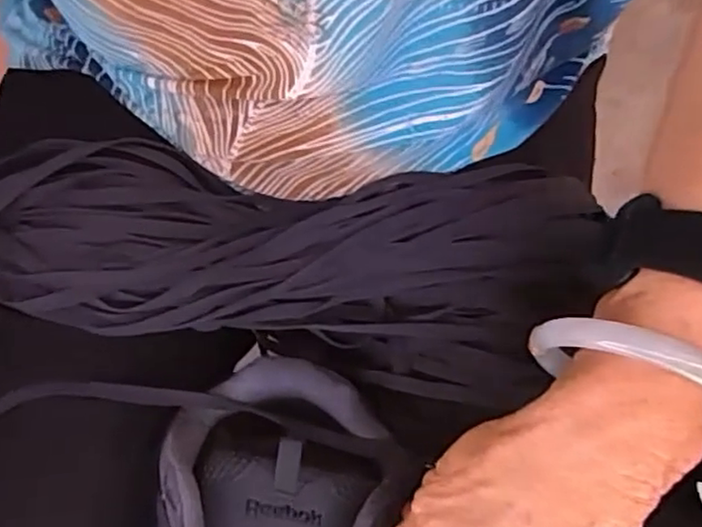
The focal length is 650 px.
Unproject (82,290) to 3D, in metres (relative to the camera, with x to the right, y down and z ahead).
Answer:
(-0.126, 0.013, 0.293)

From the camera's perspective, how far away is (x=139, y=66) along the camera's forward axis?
11.85 inches

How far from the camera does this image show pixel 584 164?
0.401 metres

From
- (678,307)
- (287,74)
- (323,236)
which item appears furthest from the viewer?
(323,236)

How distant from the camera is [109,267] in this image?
0.297 metres

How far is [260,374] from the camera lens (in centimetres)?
31.6

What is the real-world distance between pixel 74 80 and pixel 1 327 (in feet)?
0.534

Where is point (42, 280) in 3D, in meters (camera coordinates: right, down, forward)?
(-0.145, 0.008, 0.291)

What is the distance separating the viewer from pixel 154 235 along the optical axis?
1.011ft

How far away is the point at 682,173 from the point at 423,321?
14.2cm

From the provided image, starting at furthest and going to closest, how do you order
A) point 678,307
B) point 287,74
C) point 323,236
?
1. point 323,236
2. point 287,74
3. point 678,307

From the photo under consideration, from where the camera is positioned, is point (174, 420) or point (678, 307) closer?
point (678, 307)

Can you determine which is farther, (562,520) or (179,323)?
(179,323)

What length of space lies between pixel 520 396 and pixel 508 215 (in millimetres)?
88

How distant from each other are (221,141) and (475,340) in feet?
0.527

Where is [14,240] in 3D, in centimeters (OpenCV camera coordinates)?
(-16.0, -1.1, 29.2)

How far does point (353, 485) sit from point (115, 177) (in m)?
0.187

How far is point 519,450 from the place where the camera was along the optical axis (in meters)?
0.207

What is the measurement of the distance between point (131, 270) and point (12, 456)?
10.1 centimetres

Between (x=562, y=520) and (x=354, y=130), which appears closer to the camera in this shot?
(x=562, y=520)

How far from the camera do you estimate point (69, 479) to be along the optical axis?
0.924ft

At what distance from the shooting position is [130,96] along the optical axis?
32.0 cm

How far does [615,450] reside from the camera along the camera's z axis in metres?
0.197
